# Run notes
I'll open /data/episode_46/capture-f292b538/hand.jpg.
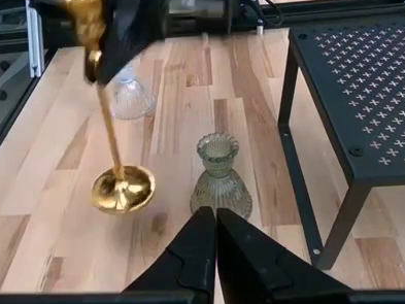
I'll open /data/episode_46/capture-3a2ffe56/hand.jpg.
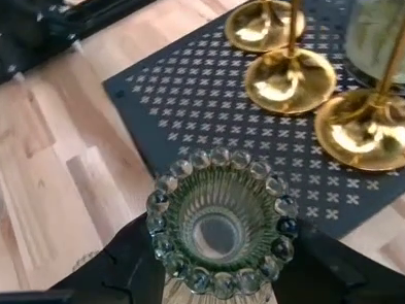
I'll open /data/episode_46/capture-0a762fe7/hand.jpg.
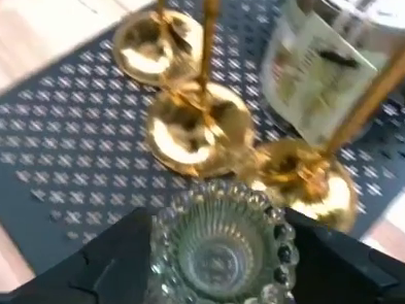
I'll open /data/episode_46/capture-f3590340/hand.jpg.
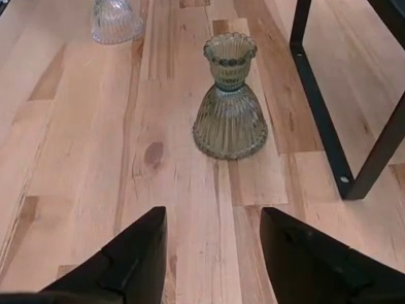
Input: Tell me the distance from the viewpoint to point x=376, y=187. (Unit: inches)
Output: Roughly 10.7 inches
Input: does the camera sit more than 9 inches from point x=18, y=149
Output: Yes
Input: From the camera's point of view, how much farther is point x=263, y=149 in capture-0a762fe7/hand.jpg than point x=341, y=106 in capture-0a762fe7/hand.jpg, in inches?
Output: Roughly 1.9 inches
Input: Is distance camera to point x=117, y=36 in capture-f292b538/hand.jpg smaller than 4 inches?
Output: No
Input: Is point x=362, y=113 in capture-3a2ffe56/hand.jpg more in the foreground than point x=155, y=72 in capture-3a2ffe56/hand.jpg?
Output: Yes
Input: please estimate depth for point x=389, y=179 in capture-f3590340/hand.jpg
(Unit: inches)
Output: Roughly 10.8 inches
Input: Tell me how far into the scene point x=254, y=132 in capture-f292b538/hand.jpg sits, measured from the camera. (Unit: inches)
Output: Roughly 18.0 inches
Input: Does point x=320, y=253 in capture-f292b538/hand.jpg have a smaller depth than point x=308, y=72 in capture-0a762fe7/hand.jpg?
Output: No
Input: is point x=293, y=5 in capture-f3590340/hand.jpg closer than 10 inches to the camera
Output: No
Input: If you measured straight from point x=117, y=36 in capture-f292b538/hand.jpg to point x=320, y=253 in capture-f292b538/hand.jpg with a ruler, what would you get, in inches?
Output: Roughly 10.4 inches
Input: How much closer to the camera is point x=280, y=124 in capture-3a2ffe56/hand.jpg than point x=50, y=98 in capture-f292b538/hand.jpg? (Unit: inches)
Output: 12.6 inches
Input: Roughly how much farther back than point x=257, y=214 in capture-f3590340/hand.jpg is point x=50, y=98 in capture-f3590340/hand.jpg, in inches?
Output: Roughly 4.2 inches
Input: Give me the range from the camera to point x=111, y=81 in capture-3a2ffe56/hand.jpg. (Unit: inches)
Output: Roughly 11.6 inches
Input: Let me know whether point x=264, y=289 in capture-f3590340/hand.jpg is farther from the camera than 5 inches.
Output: Yes
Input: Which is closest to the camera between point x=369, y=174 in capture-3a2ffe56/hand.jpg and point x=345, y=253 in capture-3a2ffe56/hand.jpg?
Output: Point x=345, y=253 in capture-3a2ffe56/hand.jpg
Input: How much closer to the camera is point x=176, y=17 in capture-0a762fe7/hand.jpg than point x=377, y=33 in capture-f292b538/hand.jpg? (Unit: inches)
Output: 4.4 inches
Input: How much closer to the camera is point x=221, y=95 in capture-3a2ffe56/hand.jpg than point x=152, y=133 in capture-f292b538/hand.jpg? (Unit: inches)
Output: 8.2 inches
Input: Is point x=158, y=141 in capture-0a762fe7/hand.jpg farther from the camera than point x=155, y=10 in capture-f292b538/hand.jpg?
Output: No
